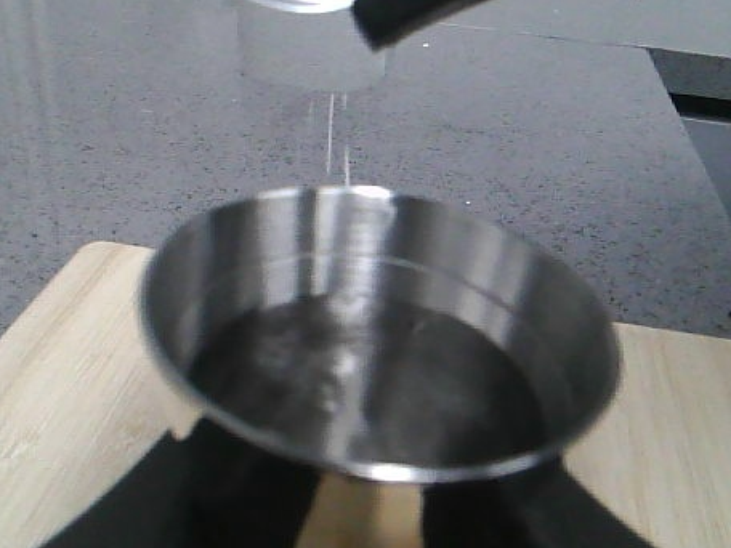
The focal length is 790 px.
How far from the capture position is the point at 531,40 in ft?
2.31

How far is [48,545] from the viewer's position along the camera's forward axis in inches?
2.86

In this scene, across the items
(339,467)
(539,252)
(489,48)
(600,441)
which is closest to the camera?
(339,467)

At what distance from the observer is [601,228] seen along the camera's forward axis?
421 mm

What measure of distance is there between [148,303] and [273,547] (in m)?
0.03

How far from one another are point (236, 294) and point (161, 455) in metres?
0.02

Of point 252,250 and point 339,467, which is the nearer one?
point 339,467

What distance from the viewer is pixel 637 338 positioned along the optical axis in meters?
0.31

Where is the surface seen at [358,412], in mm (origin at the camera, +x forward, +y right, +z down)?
(91, -1, 16)

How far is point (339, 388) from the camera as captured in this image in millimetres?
93

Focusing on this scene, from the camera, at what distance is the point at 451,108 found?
1.802 ft

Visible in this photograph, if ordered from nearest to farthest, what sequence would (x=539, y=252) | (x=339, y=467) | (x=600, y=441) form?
1. (x=339, y=467)
2. (x=539, y=252)
3. (x=600, y=441)

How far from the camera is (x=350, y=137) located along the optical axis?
492mm

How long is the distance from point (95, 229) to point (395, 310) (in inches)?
12.29

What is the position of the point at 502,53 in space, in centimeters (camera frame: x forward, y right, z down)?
(66.7, 11.7, -18.8)

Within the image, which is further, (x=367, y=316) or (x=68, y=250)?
(x=68, y=250)

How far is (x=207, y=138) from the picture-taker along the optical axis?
47.1cm

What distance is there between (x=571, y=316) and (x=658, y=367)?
0.24 metres

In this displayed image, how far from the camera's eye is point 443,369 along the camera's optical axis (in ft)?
0.30

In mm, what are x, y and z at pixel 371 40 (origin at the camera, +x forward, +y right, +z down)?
(88, 1, -26)

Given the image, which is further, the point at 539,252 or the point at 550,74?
the point at 550,74

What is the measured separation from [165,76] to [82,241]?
225 mm
